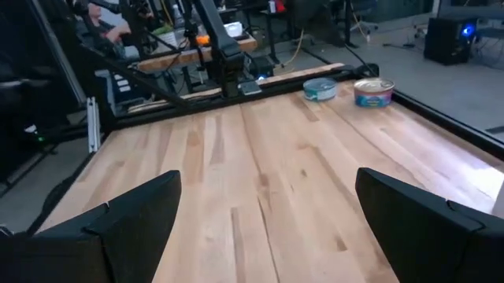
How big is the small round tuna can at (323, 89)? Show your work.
Real size ≈ 7.9 cm
Edges: (304, 89), (335, 89)
Size in pixels = 335 - 304 = 31 px
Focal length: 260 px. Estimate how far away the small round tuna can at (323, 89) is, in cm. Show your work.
Distance = focal length * real size / size in pixels = 260 * 7.9 / 31 = 66.3 cm
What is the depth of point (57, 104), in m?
3.22
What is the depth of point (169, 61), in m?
1.66
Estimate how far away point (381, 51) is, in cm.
387.9
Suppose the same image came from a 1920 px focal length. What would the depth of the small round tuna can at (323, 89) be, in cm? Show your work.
Distance = focal length * real size / size in pixels = 1920 * 7.9 / 31 = 489.3 cm
